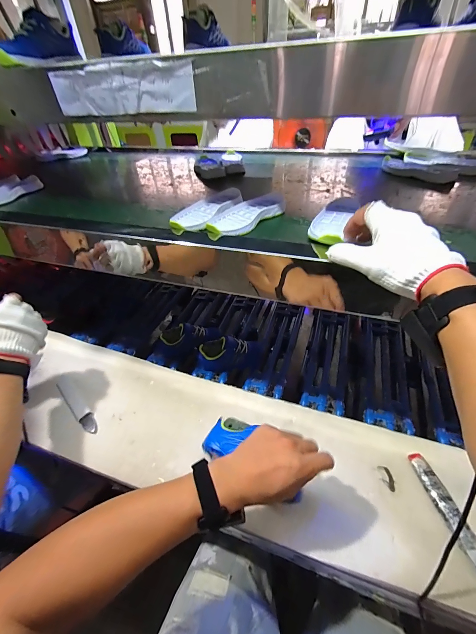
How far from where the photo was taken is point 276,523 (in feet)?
1.390

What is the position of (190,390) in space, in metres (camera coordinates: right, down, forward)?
(-0.102, 0.157, 0.599)

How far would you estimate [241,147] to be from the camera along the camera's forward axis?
1503 mm

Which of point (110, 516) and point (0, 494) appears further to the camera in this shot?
point (0, 494)

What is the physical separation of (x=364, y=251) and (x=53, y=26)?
2.485 ft

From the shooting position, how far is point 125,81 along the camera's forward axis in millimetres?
432

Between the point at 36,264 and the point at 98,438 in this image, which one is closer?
the point at 98,438

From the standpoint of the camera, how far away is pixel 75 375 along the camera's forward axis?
64.5 centimetres

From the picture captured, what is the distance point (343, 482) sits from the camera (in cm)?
45.6

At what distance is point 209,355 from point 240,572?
43.1 centimetres

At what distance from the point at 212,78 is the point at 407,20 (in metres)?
0.385

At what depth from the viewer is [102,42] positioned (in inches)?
26.55

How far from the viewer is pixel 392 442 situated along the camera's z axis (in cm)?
49.3

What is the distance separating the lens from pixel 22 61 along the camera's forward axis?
20.69 inches

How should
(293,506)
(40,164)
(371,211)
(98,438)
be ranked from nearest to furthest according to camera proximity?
(371,211) < (293,506) < (98,438) < (40,164)

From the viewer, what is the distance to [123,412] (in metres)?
0.563

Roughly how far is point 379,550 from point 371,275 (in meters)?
0.384

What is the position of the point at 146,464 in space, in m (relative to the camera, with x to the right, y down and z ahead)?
(-0.161, 0.260, 0.490)

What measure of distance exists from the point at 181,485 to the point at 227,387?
0.279m

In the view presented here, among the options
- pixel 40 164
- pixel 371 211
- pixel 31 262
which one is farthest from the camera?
pixel 31 262

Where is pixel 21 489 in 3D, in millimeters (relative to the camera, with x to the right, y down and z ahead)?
(-463, 371, 596)

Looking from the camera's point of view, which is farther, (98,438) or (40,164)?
(40,164)

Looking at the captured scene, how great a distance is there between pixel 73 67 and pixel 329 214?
471 millimetres
